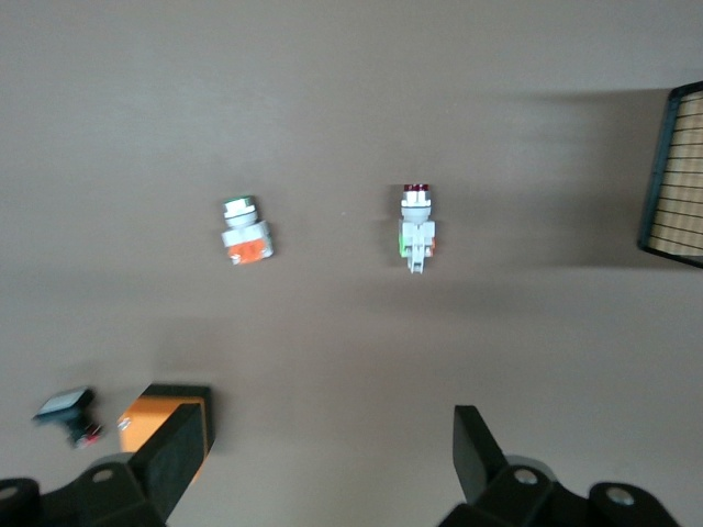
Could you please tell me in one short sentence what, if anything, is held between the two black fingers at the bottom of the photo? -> Nothing is held between the two fingers.
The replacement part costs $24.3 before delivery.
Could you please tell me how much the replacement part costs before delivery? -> $24.3
What's the depth to pixel (529, 97)? -> 0.405 metres
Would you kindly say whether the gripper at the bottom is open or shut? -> Open
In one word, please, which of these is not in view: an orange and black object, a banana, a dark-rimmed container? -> Banana
